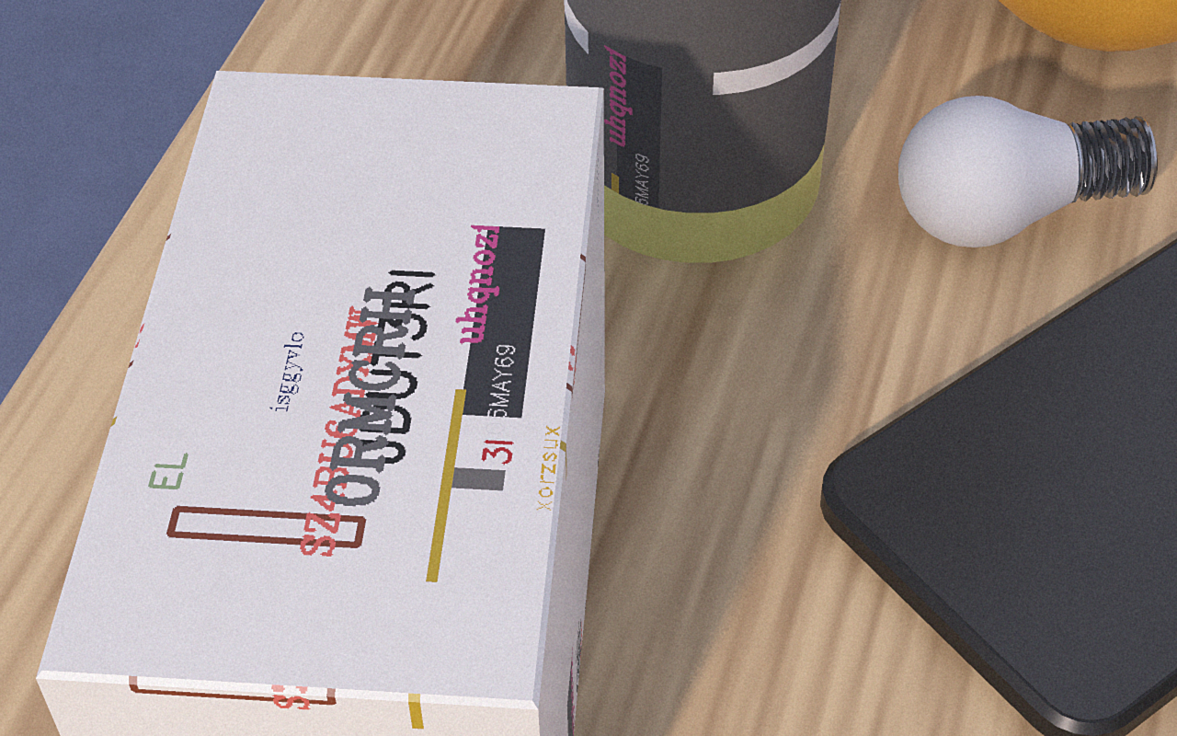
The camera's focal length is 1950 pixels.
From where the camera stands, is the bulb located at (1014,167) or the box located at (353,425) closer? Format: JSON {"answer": "box"}
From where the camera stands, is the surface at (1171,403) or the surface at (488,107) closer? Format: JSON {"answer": "surface at (488,107)"}
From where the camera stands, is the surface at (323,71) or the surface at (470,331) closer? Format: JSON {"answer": "surface at (470,331)"}
